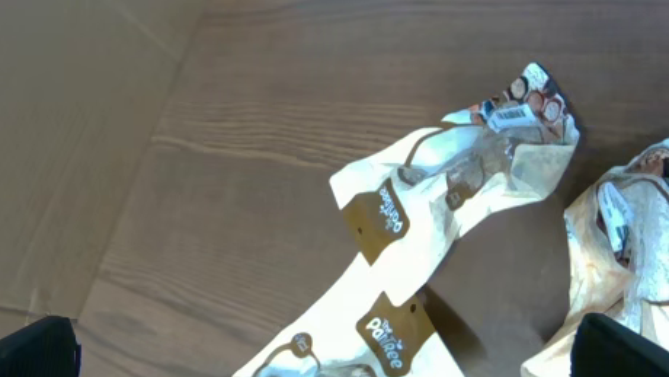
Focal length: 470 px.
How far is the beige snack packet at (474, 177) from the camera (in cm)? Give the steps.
Real size ~ 20.6 cm
Edges: (358, 242), (573, 123)
Size in pixels = sqrt((573 - 358)**2 + (242 - 123)**2) = 246 px
Distance from the camera = focal length * real size / size in pixels = 470 * 20.6 / 246 = 39.4 cm
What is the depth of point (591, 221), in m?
0.34
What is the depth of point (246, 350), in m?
0.48
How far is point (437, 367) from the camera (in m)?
0.35
